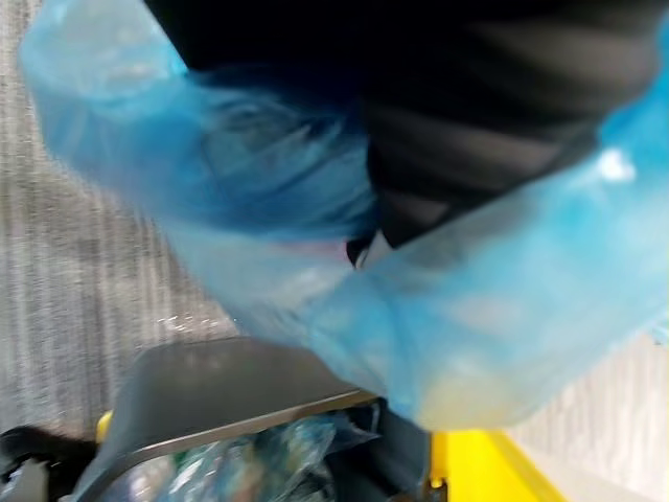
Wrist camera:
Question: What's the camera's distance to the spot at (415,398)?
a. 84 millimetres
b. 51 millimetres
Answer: a

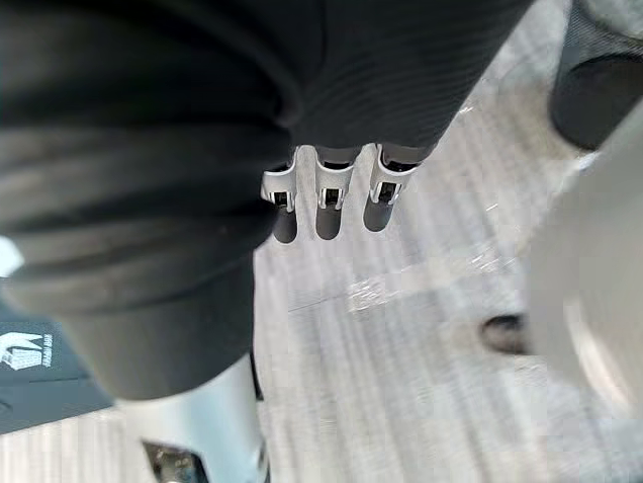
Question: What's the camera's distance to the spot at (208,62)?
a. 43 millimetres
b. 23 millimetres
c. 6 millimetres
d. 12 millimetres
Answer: a

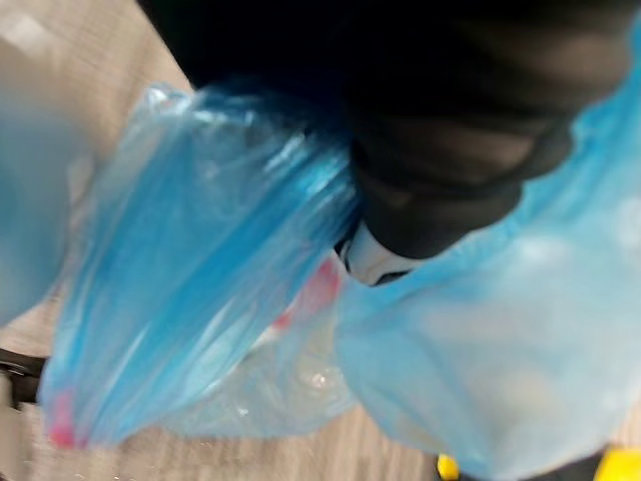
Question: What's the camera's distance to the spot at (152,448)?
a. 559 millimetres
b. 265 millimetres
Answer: a

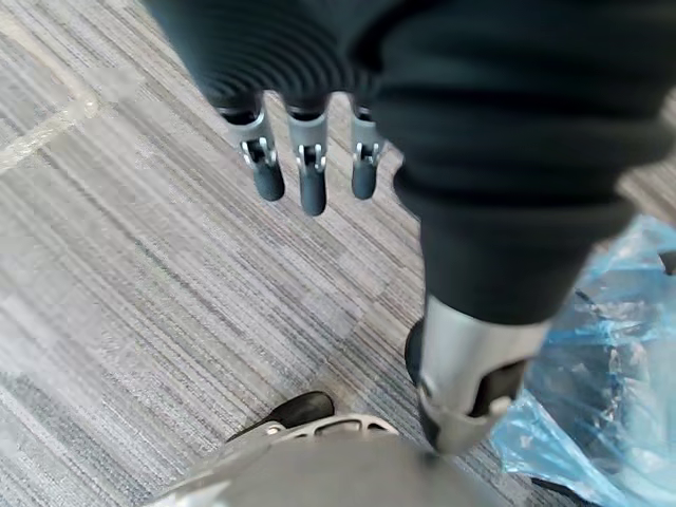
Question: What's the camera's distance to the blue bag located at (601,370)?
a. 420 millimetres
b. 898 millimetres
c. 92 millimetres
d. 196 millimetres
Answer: a

